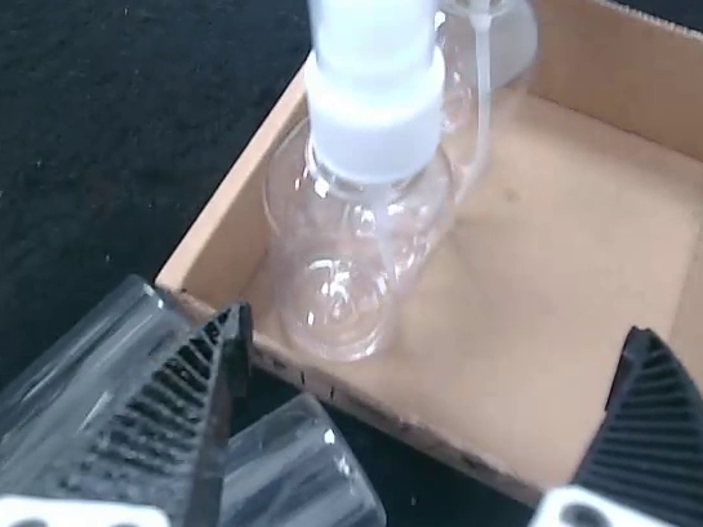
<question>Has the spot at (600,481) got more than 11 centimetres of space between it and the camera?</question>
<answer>No.</answer>
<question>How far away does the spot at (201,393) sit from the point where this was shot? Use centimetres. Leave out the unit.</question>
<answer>10.7</answer>
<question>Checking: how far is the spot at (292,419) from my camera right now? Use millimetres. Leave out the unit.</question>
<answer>193</answer>
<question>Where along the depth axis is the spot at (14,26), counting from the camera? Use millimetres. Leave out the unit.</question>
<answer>256</answer>
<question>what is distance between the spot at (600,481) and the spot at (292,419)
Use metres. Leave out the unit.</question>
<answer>0.123</answer>
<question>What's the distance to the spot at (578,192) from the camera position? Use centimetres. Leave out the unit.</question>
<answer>23.7</answer>
